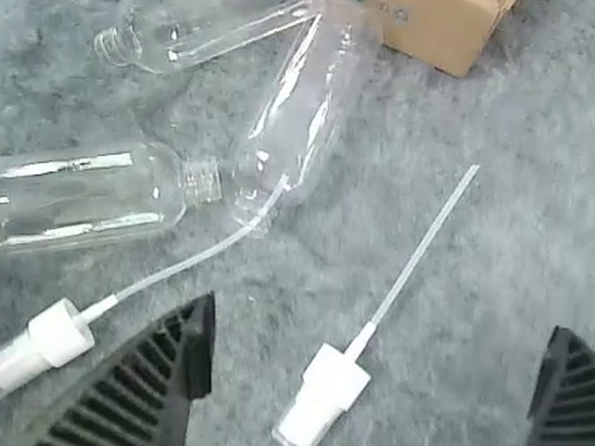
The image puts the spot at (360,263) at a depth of 27.6 cm.
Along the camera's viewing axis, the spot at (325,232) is 28.1 cm out.
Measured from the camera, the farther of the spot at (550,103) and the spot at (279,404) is the spot at (550,103).
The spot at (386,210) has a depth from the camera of 28.4 cm.
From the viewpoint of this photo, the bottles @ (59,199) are 28.6 cm away.
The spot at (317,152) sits 29.3 cm from the camera.
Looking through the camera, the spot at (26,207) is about 28.5 cm away.
